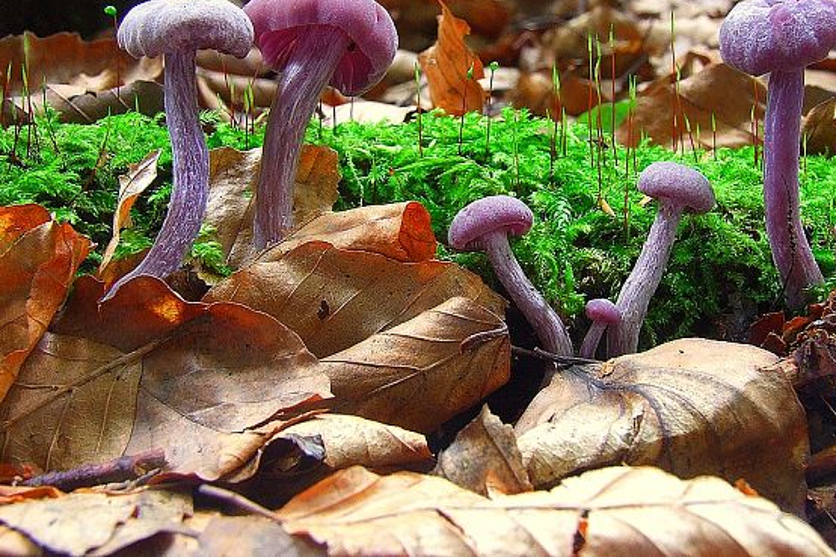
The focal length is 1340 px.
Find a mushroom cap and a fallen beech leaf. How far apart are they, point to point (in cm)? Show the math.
Mushroom cap: pixel (331, 12), depth ≈ 26.6 cm
Fallen beech leaf: pixel (346, 292), depth ≈ 25.4 cm
Offset across the image ≈ 5.5 cm
Depth offset = 26.6 − 25.4 = 1.2 cm
Distance = √(offset across the image² + depth offset²) = √(5.5² + 1.2²) = 5.6 cm
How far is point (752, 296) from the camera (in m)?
0.290
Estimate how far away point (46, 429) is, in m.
0.232
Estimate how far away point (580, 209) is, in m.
0.306
